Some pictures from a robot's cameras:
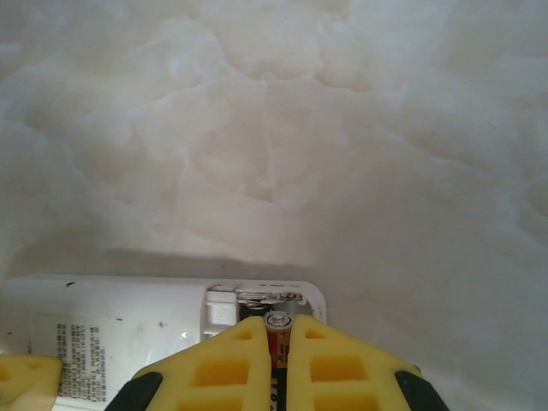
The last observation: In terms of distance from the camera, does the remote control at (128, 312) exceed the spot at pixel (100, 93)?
no

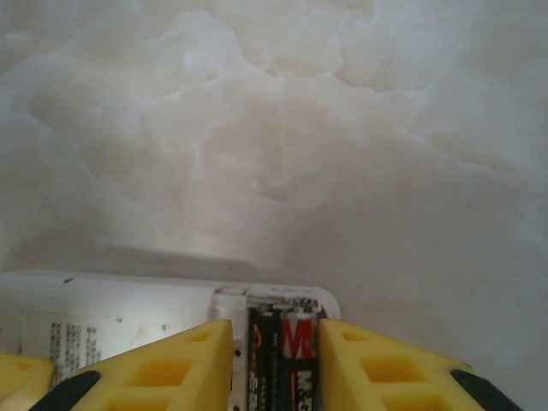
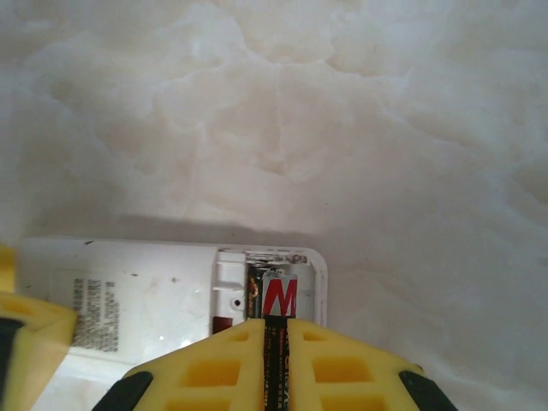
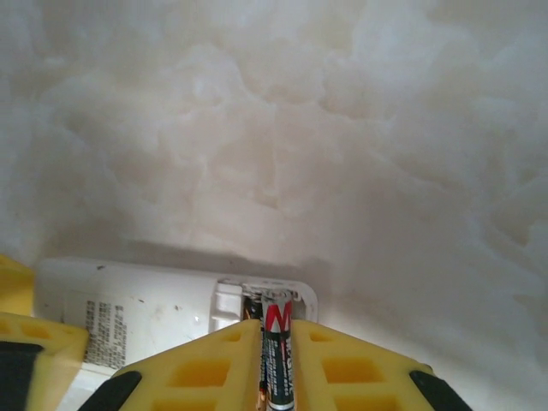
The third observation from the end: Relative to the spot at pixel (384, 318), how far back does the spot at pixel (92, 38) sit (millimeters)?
My estimate is 37 mm.

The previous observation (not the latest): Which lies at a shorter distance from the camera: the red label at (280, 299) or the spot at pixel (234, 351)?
The spot at pixel (234, 351) is in front.

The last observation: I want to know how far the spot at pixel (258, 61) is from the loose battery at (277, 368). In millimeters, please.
121 mm or so.

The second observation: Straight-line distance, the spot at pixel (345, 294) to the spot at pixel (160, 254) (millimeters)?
Roughly 66 mm.

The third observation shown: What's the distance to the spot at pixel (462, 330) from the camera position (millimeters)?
Depth: 106 mm.

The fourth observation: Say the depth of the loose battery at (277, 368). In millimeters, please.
Roughly 117 mm from the viewpoint.

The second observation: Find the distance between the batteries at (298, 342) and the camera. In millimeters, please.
It's 92 mm away.

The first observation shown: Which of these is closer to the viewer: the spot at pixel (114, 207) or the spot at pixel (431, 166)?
The spot at pixel (431, 166) is in front.

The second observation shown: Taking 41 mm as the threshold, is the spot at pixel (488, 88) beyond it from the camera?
yes

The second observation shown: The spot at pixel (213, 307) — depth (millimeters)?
Looks like 98 mm.

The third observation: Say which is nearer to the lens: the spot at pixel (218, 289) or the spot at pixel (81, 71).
It looks like the spot at pixel (218, 289) is nearer.

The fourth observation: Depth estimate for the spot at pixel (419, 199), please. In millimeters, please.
I'd estimate 120 mm.

